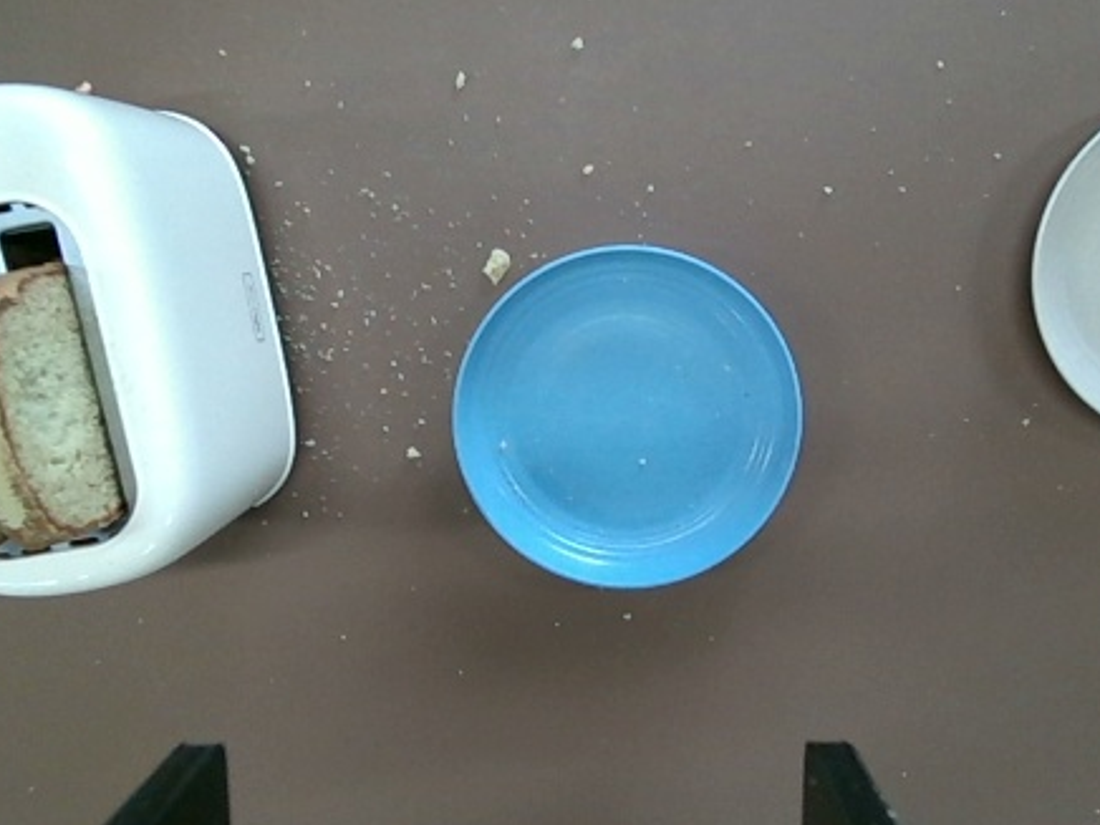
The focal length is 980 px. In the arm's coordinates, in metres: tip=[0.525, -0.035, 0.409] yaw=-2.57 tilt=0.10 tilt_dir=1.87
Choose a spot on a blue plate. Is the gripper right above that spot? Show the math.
Blue plate: at (626, 389)
Going straight down, the gripper lands at: (582, 370)
Gap right in the image ≈ 0.026 m
Gap up in the image ≈ -0.012 m
Image right, in the arm's axes = (cos(yaw), sin(yaw)) = (cos(-2.57), sin(-2.57)) = (-0.841, -0.541)
Image up, in the arm's axes = (-sin(yaw), cos(yaw)) = (0.541, -0.841)
Move = gap right · image right + gap up · image up = 0.026 · (-0.841, -0.541) + (-0.012) · (0.541, -0.841) = (-0.028, -0.004) m
New position = tip + move = (0.525, -0.035) + (-0.028, -0.004) = (0.497, -0.039) m
Length of the move = √((-0.028)² + (-0.004)²) = 0.028 m
Lined up (within 0.02 m)? 0.028 ≥ 0.02, so no
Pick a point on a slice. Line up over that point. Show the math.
Slice: at (21, 384)
Going straight down, the gripper lands at: (582, 370)
Gap right in the image ≈ -0.207 m
Gap up in the image ≈ 0.032 m
Image right, in the arm's axes = (cos(yaw), sin(yaw)) = (cos(-2.57), sin(-2.57)) = (-0.841, -0.541)
Image up, in the arm's axes = (-sin(yaw), cos(yaw)) = (0.541, -0.841)
Move = gap right · image right + gap up · image up = -0.207 · (-0.841, -0.541) + 0.032 · (0.541, -0.841) = (0.191, 0.085) m
New position = tip + move = (0.525, -0.035) + (0.191, 0.085) = (0.716, 0.050) m
Length of the move = √(0.191² + 0.085²) = 0.209 m
Lined up to begin with (within 0.02 m)? 0.209 ≥ 0.02, so no
